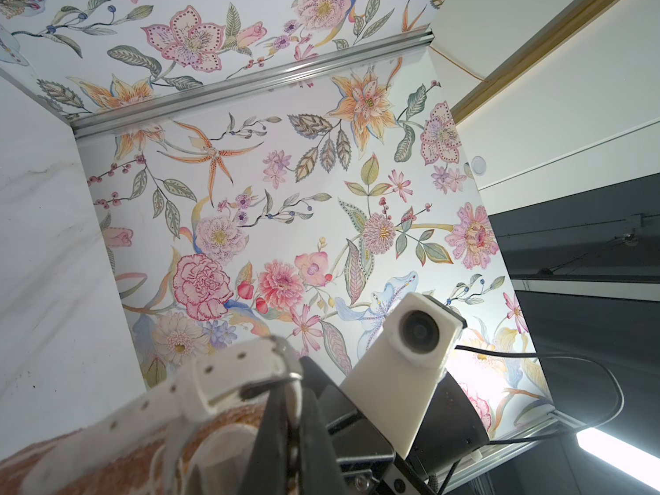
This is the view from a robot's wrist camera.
**Question:** distance from camera to the point at [560, 419]? Reply in plain English.
**Answer:** 84.7 centimeters or so.

**Question:** The point at [618, 259] or the point at [324, 435], which one's closer? Reply in plain English.
**Answer:** The point at [324, 435] is closest.

**Question:** What's the straight distance from the point at [560, 419] over to the point at [618, 259]? Reply in plain English.
**Answer:** They're about 196.8 centimeters apart.

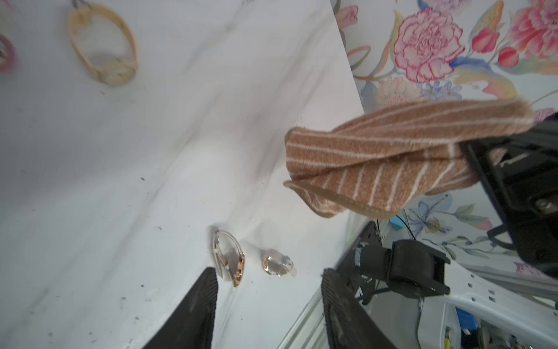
**Question:** distance from camera to the point at [114, 281]? Reply in plain English.
**Answer:** 18.6 centimeters or so.

**Question:** The point at [327, 106] or the point at [292, 151], which one's closer? Reply in plain English.
**Answer:** The point at [292, 151] is closest.

**Question:** What's the straight distance from the point at [50, 31] over to the point at [292, 151]? Reply in plain English.
**Answer:** They're about 24.2 centimeters apart.

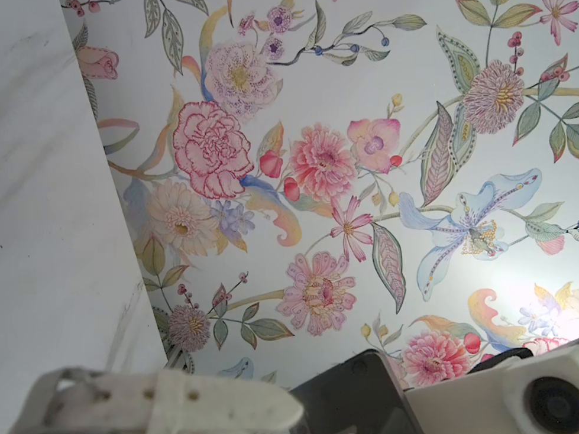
**Question:** distance from camera to the point at [74, 151]? Reply in plain English.
**Answer:** 53.1 centimeters or so.

**Question:** What's the straight distance from the point at [319, 2] over to the point at [401, 298]? Reply in plain English.
**Answer:** They're about 47.7 centimeters apart.

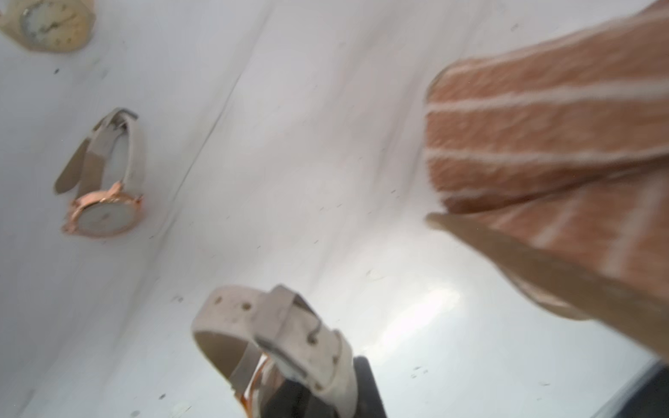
**Question:** distance from camera to the point at [54, 134]? Reply in plain English.
**Answer:** 17.4 centimeters or so.

**Question:** What's the straight distance from the point at [165, 350] over to the point at [36, 143]? Reply in plain English.
**Answer:** They're about 13.0 centimeters apart.

